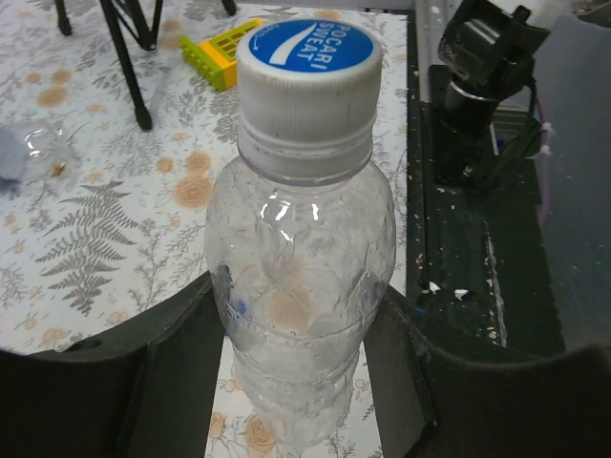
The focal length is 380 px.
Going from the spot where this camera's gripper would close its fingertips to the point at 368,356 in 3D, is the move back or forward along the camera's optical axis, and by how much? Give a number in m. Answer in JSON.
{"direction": "back", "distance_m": 0.022}

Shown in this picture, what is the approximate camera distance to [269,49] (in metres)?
0.072

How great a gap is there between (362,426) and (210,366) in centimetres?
23.2

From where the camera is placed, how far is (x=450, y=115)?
438mm

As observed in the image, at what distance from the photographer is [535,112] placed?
47.3 centimetres

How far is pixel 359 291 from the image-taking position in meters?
0.098

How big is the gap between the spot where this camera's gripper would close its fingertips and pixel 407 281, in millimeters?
246

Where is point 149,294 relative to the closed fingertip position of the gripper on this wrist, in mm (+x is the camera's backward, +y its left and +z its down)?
(-211, 142, 42)

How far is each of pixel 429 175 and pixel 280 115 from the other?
0.393m

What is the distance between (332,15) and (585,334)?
540 millimetres

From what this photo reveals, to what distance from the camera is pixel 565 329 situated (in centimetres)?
34.1

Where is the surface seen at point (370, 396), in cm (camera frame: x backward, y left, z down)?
(-31.5, -6.2, 13.8)

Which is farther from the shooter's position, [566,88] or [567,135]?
[566,88]

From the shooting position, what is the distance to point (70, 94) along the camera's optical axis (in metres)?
0.498

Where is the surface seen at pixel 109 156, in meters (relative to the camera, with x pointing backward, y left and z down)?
(-0.444, 0.225, -0.090)

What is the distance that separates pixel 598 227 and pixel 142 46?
60.9cm

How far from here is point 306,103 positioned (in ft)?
0.225

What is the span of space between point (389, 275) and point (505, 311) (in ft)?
0.982

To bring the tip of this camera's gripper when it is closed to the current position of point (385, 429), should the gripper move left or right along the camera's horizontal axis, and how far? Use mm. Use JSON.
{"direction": "right", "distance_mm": 26}

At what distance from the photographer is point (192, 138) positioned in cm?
45.7

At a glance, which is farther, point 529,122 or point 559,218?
point 529,122

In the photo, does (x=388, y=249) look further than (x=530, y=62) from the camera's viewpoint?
No

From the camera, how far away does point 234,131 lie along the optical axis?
462mm

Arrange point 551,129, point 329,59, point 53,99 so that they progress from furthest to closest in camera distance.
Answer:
point 53,99
point 551,129
point 329,59

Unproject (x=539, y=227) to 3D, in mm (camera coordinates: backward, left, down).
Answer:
(-394, -257, -5)

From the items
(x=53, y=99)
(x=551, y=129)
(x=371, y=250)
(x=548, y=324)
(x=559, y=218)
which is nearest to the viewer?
(x=371, y=250)

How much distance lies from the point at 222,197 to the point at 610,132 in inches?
21.95
